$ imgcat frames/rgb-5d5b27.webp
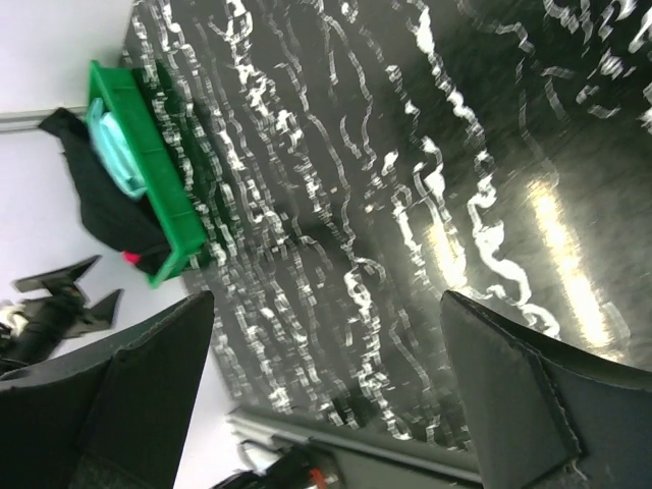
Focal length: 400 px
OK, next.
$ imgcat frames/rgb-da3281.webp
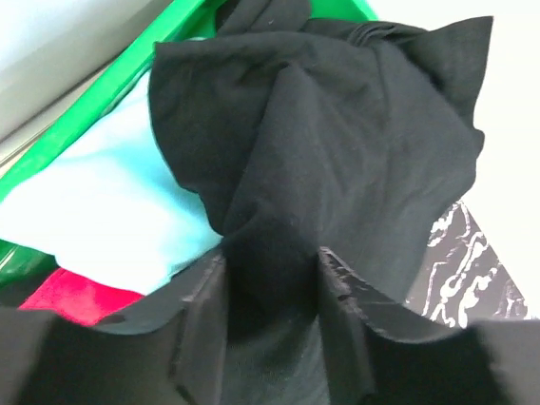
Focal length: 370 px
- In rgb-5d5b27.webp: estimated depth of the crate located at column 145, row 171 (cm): 64.8
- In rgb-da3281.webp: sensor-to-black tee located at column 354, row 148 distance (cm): 16.9
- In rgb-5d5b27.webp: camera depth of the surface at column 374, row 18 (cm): 31.6
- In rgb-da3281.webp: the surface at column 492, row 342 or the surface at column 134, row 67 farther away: surface at column 134, row 67
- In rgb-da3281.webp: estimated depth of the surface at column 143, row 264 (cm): 15.1
